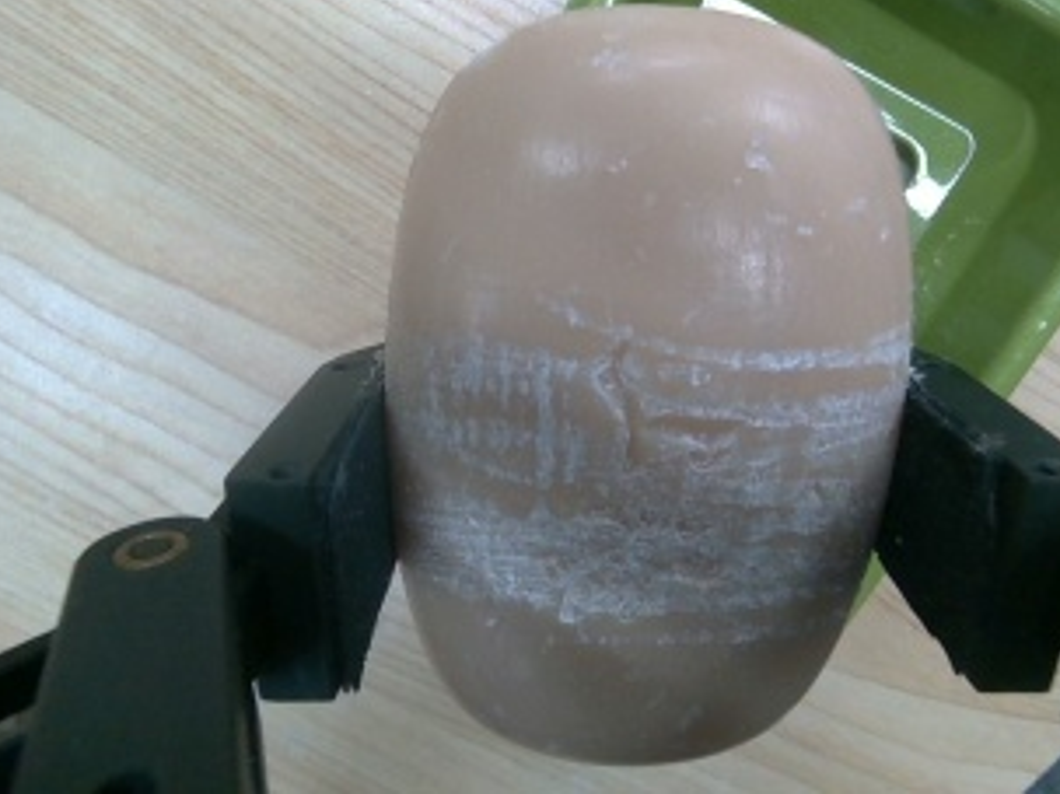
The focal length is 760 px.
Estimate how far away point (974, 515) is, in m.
0.074
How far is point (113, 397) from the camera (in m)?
0.165
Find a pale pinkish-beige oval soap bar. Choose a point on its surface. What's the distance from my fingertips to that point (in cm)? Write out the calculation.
Where the fingertips would meet: pixel (645, 432), depth ≈ 11.2 cm
Pale pinkish-beige oval soap bar: pixel (648, 376), depth ≈ 7.0 cm
Ahead = object depth - fingertip depth = 7.0 - 11.2 = -4.2 cm
Right of the fingertips ≈ -0.3 cm
Down from the fingertips ≈ -0.8 cm
Distance = √(ahead² + right² + down²) = √((-4.2)² + (-0.3)² + (-0.8)²) = 4.3 cm
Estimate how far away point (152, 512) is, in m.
0.173
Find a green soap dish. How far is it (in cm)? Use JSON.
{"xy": [995, 148], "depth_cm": 13.8}
